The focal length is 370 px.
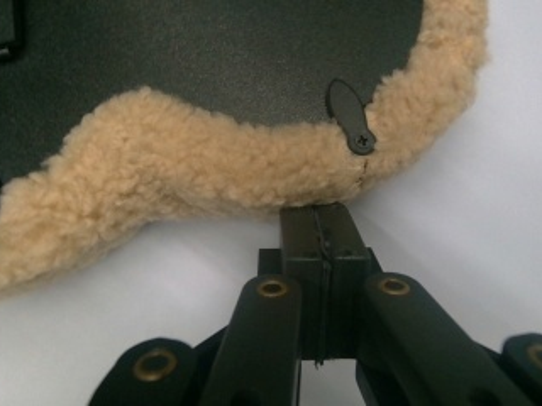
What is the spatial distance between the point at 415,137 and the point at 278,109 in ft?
0.128

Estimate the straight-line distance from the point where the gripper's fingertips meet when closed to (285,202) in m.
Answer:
0.018

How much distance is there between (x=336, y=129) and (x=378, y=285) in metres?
0.047

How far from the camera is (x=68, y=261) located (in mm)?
94

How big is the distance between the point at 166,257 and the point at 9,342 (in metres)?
0.058

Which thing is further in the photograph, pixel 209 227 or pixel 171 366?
pixel 209 227

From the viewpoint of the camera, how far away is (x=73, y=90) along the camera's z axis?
104 mm

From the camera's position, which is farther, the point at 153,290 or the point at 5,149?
the point at 153,290

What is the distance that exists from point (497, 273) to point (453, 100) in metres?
0.068

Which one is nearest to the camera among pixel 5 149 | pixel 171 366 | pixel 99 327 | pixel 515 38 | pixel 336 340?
pixel 171 366

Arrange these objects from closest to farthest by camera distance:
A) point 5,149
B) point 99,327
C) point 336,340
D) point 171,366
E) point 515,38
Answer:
1. point 171,366
2. point 336,340
3. point 5,149
4. point 99,327
5. point 515,38

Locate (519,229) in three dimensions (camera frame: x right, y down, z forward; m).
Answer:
(0.092, 0.010, 0.134)

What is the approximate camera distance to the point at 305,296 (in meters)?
0.076

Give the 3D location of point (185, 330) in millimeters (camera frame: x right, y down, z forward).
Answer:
(-28, 43, 123)

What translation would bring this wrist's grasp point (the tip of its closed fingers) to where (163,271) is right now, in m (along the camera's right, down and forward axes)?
(-0.048, 0.017, 0.015)

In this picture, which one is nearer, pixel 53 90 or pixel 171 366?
pixel 171 366

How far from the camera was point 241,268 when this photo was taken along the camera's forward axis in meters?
0.109

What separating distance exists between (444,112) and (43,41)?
119mm

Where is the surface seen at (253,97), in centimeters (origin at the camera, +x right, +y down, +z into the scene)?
(-0.5, -3.0, 10.6)

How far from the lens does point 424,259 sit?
0.428 ft

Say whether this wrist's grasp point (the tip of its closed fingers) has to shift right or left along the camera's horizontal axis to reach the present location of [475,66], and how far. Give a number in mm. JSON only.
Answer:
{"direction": "right", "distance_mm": 48}

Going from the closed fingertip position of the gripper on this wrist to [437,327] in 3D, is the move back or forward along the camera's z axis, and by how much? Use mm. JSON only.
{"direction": "back", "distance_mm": 54}

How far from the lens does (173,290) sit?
126 millimetres

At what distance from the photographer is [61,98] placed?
10.3cm

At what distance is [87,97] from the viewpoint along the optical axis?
10.4 cm

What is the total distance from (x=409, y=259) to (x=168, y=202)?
86 millimetres

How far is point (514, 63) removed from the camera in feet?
0.486
